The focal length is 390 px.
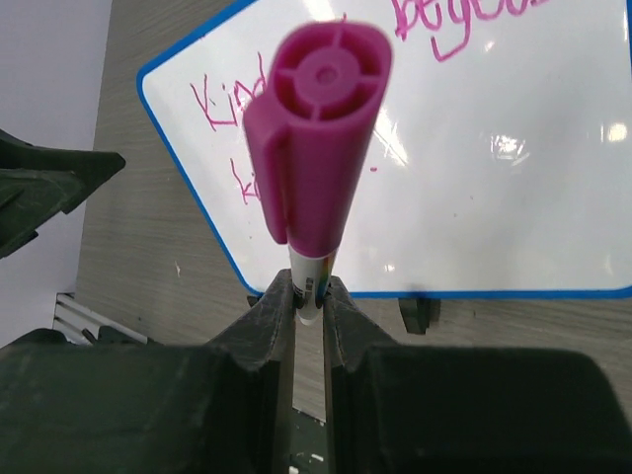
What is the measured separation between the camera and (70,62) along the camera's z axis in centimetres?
70.1

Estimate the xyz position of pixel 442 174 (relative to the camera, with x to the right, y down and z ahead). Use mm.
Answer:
(68, -34, 209)

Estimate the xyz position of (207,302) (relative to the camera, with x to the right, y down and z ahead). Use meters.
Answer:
(-0.127, 0.076, 0.447)

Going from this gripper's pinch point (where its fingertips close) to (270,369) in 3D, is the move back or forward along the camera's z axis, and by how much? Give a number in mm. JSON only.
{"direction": "back", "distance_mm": 88}

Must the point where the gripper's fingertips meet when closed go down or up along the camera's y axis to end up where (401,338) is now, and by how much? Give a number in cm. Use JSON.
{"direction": "down", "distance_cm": 6.0}

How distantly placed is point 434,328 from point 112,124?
2.030ft

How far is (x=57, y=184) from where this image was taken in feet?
0.852

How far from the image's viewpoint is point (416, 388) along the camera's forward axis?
0.032 meters

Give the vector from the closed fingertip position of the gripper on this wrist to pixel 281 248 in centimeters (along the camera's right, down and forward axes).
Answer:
(-2.5, -0.9, 16.0)

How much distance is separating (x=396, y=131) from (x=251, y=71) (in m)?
0.100

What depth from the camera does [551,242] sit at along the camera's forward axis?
0.649 ft

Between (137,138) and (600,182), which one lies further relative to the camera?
(137,138)

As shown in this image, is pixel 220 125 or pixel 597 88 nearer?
pixel 597 88

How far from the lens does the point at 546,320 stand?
0.236 metres

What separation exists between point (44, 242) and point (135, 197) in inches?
10.53

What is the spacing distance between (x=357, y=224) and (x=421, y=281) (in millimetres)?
56

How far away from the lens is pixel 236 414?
5.1 cm

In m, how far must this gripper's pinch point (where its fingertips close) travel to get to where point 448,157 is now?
0.107

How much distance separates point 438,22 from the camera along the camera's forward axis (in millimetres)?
174

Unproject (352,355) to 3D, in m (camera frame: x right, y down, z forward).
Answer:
(0.007, 0.023, 0.074)

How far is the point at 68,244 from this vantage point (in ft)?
2.376

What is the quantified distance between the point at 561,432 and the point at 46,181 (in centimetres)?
30.8

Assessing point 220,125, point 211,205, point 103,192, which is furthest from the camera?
point 103,192

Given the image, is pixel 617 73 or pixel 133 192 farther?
pixel 133 192

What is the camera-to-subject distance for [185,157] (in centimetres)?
31.3

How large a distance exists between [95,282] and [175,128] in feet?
1.504

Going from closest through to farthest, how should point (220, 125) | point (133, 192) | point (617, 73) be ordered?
point (617, 73) → point (220, 125) → point (133, 192)
